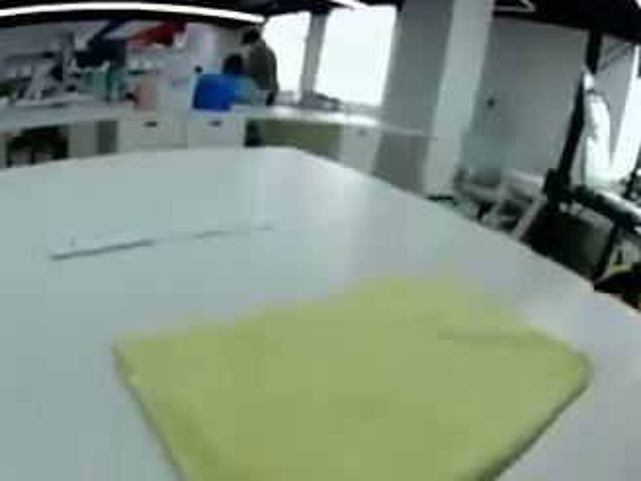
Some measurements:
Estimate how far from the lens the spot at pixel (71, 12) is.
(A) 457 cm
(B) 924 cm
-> (A)
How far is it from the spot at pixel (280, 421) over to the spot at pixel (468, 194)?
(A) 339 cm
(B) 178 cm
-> (A)
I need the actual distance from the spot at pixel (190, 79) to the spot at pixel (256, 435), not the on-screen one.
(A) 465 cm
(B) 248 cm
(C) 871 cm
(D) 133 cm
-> (B)
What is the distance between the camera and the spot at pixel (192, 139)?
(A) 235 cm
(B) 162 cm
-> (A)
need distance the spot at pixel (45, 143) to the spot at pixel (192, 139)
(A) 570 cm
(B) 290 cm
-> (B)
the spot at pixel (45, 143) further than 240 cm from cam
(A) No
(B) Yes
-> (B)
